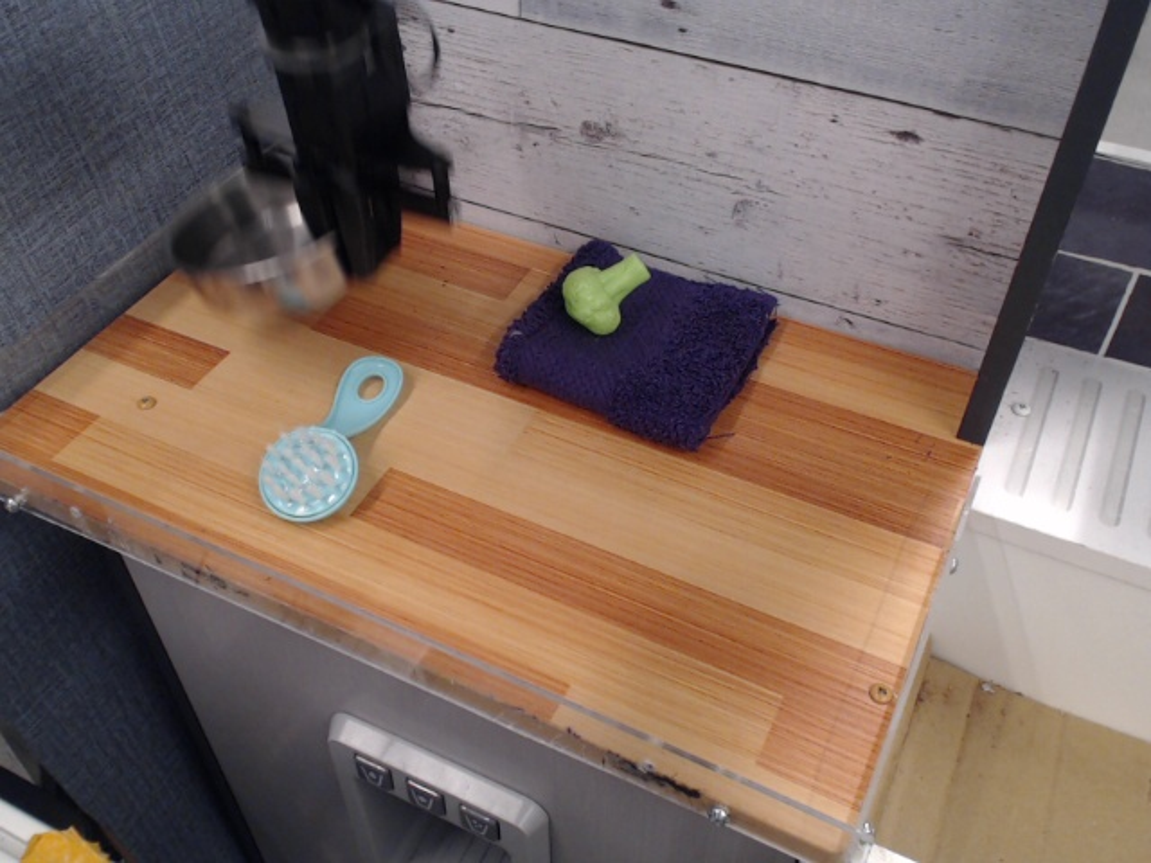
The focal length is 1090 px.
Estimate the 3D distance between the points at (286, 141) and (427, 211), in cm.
6.4
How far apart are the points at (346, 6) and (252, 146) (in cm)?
9.3
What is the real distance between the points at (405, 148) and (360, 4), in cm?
6.1
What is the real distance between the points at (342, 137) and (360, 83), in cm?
2.2
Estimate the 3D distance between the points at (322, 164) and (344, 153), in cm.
1.2
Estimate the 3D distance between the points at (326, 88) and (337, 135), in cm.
2.1
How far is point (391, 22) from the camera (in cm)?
42.6
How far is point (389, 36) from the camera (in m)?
0.428
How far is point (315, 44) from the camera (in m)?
0.398
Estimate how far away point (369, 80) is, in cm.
42.5
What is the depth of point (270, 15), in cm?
39.1
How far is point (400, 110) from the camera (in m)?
0.453
